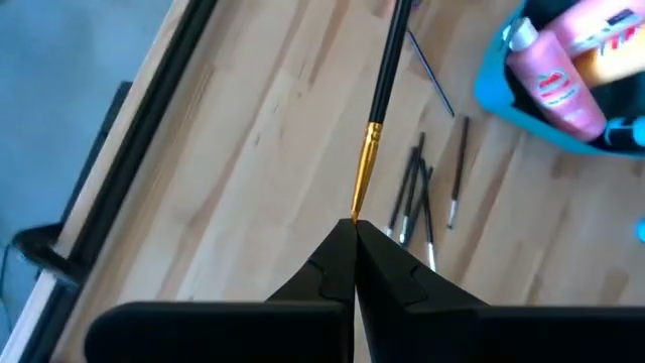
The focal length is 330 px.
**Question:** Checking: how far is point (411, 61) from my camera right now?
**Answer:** 39.8 centimetres

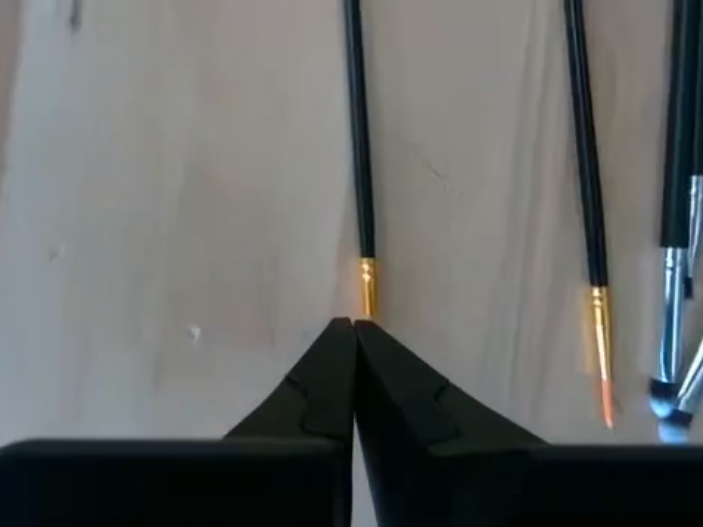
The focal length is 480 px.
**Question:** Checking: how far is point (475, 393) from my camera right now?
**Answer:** 13.7 centimetres

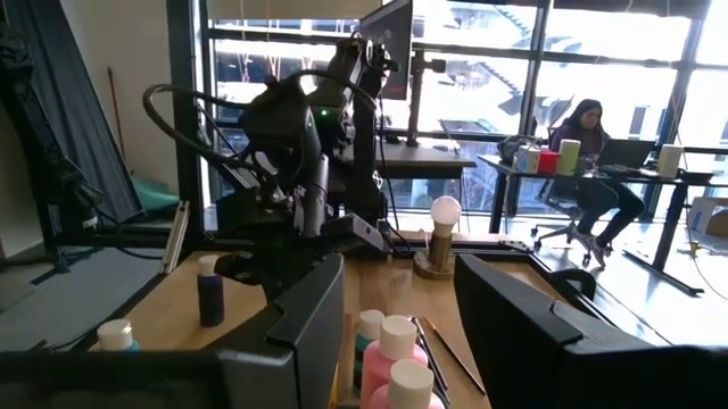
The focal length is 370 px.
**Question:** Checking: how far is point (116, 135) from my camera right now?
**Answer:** 339.3 centimetres

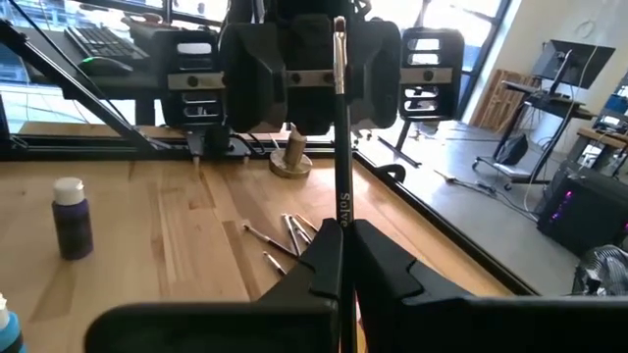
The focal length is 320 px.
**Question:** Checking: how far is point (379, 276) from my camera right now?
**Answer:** 7.0 centimetres

